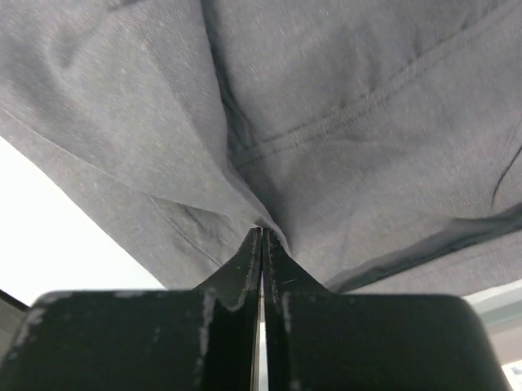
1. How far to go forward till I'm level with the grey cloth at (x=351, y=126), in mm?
~13 millimeters
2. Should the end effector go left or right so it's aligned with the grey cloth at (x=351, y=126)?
right
